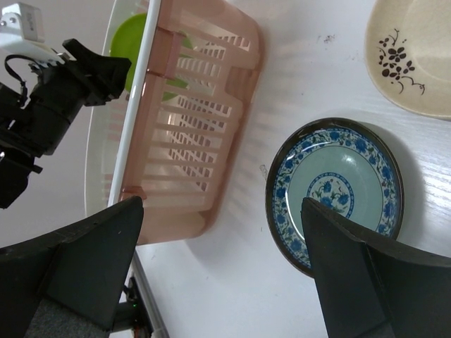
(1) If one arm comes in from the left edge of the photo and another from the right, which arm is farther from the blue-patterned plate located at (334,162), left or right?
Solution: Left.
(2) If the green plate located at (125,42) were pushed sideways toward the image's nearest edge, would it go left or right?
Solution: Left.
